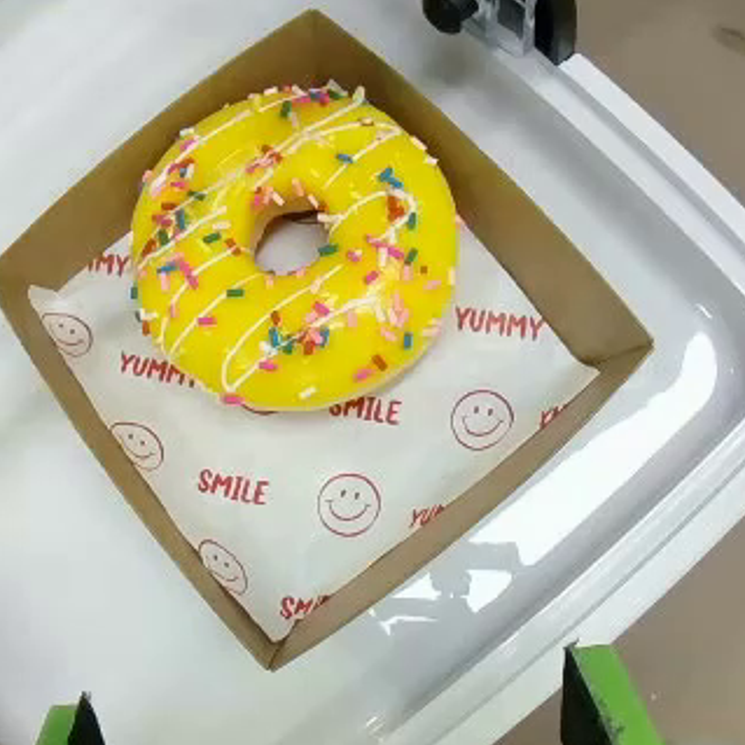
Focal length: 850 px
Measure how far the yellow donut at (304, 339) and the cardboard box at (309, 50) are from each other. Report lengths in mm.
Around 96 mm
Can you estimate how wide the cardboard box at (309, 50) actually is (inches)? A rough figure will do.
Around 5 in
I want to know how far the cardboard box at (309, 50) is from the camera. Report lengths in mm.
Around 241 mm
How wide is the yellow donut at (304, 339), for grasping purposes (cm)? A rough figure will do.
Around 9 cm
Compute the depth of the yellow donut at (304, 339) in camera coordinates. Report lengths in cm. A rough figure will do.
Around 21 cm
